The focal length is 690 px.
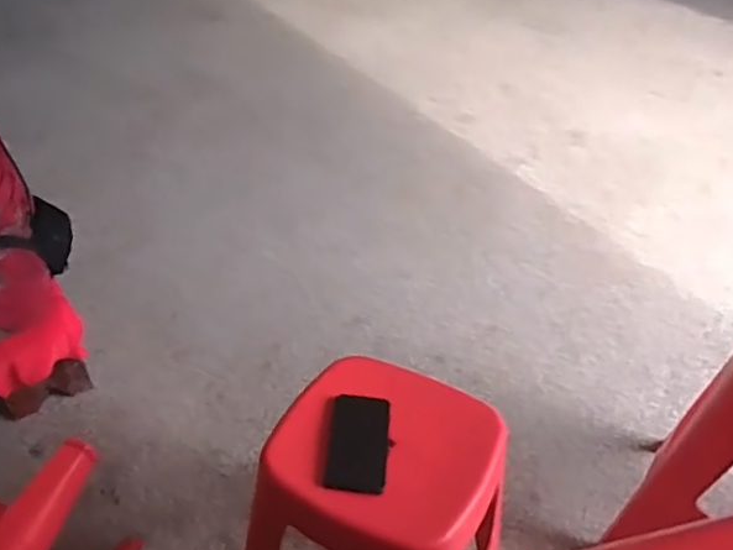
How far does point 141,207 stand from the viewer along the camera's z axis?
2.019 metres

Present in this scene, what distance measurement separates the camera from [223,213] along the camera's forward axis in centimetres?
210.8

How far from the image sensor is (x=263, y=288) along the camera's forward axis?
1885mm

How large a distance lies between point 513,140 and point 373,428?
1779mm

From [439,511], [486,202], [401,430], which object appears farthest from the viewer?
[486,202]

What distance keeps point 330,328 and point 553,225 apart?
2.370ft

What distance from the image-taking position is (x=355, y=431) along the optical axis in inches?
36.65

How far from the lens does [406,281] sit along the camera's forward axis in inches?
75.50

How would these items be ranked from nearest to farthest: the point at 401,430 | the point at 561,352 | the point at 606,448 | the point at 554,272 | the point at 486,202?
the point at 401,430 < the point at 606,448 < the point at 561,352 < the point at 554,272 < the point at 486,202

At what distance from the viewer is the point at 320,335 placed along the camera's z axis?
1762mm

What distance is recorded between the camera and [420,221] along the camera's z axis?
2.137m

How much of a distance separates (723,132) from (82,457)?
2354 mm

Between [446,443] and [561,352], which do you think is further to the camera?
[561,352]

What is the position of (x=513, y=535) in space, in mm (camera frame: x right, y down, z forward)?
(289, 520, 1371)

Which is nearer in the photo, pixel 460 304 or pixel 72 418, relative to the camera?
pixel 72 418

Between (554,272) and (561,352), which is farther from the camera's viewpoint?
(554,272)

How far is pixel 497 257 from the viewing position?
6.546 feet

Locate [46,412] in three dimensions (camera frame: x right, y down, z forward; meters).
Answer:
(-0.763, 0.324, 1.523)

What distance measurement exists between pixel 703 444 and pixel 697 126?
1.817 metres

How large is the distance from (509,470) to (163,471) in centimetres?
74.9

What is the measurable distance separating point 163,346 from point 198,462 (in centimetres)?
37.5

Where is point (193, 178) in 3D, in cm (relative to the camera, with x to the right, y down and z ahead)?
(-55.2, -30.3, 217.9)

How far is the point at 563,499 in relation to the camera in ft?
4.609
